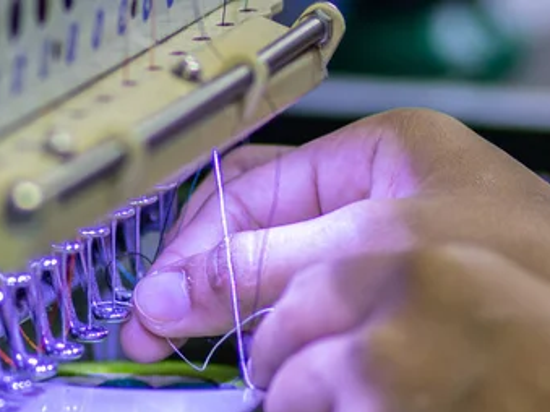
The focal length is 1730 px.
Between the white thread located at (231, 270) and the metal rod located at (164, 122), the distance is 10 cm.
